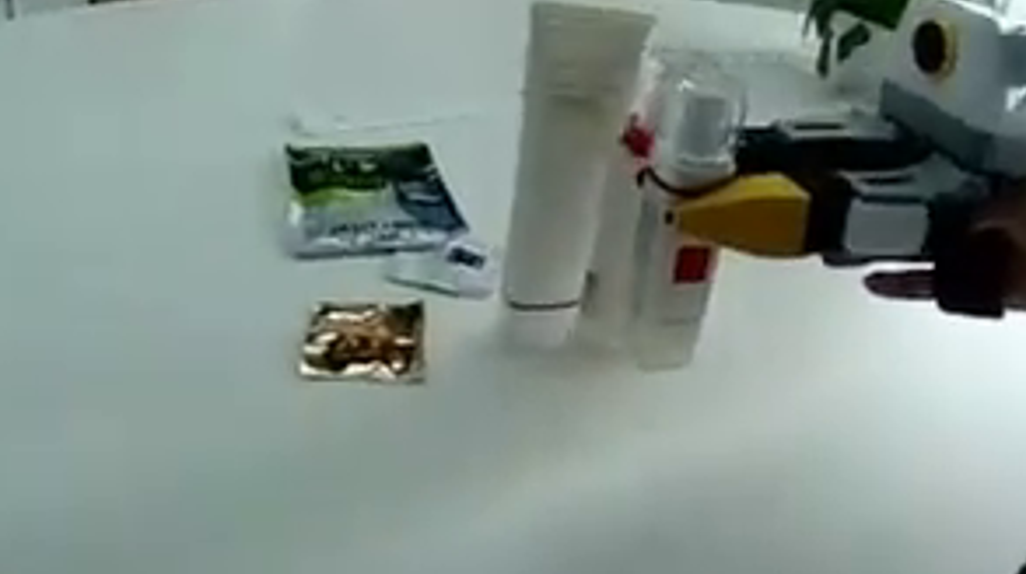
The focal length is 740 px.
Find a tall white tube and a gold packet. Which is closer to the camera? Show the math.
Tall white tube: at (579, 78), depth ≈ 31.2 cm
Gold packet: at (355, 341), depth ≈ 38.4 cm
Depths: 31.2 < 38.4
Answer: tall white tube
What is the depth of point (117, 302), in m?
0.379
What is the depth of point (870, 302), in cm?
51.4
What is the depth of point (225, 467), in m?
0.305
